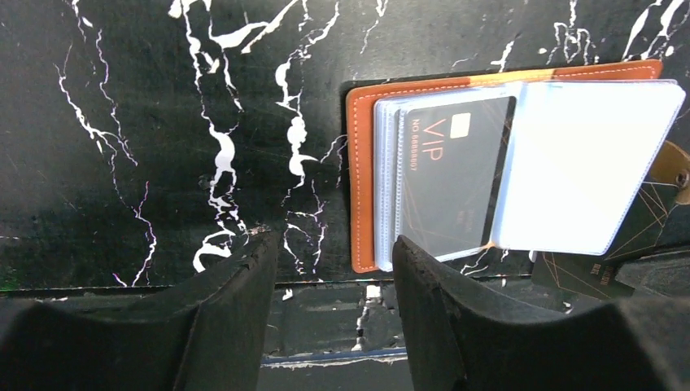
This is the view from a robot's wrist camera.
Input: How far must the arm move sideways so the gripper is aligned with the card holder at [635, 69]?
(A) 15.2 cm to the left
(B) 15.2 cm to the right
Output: (B) 15.2 cm to the right
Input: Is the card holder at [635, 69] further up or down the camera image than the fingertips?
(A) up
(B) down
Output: (A) up
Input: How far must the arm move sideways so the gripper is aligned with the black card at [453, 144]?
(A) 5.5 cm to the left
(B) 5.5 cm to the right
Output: (B) 5.5 cm to the right
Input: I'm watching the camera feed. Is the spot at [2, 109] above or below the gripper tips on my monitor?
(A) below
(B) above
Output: (B) above
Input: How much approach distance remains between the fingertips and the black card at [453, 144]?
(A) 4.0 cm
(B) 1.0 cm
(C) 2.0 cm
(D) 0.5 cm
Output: (A) 4.0 cm
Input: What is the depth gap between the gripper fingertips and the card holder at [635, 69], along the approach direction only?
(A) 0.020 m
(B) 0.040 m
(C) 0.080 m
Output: (C) 0.080 m
